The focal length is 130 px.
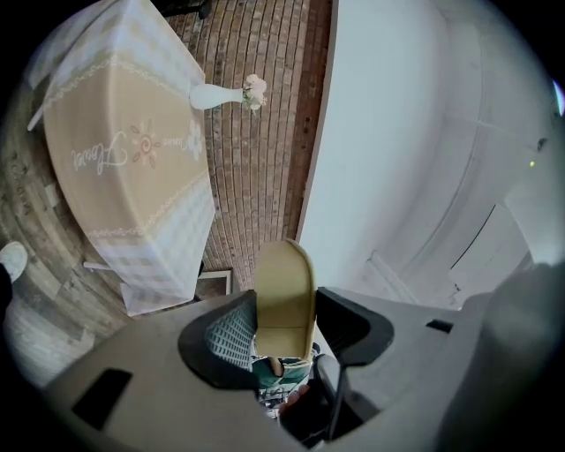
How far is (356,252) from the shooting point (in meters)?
1.72

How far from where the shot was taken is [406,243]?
158.3cm

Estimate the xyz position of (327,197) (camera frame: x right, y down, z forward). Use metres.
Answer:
(0.350, -0.226, 1.044)

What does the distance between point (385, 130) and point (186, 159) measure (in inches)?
52.78

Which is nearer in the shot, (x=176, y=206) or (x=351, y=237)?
(x=176, y=206)

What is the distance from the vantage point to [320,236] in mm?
1308

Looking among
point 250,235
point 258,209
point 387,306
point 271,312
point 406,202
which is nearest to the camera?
point 387,306

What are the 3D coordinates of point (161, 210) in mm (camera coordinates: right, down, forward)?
(-309, -37, 266)

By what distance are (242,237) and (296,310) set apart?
120.4 centimetres

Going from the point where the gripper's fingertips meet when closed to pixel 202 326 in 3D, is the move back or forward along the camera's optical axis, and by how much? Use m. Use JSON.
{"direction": "back", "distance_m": 0.058}

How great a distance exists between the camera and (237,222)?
1.13 meters

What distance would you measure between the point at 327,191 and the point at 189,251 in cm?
97.1

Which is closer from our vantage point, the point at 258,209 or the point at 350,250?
the point at 258,209

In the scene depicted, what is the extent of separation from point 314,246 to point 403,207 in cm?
135.0

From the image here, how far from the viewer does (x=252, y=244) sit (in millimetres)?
1327

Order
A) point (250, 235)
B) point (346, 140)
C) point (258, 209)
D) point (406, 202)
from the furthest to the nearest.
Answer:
point (406, 202)
point (250, 235)
point (258, 209)
point (346, 140)

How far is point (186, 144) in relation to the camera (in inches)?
15.29

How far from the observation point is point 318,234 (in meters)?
1.28

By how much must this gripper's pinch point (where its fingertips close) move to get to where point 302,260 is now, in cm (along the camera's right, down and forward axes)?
(0.7, -2.4, -0.3)

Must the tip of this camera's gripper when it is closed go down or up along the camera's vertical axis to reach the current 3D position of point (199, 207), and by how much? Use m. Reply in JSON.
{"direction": "up", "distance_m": 0.133}

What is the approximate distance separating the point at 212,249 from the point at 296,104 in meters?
1.41

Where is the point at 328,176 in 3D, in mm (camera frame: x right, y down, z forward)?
(334, -365, 934)

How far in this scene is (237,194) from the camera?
0.99m

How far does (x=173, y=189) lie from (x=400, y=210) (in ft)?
7.20

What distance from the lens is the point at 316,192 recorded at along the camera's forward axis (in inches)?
38.95

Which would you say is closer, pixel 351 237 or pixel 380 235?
pixel 351 237

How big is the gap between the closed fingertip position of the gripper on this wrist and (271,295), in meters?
0.02
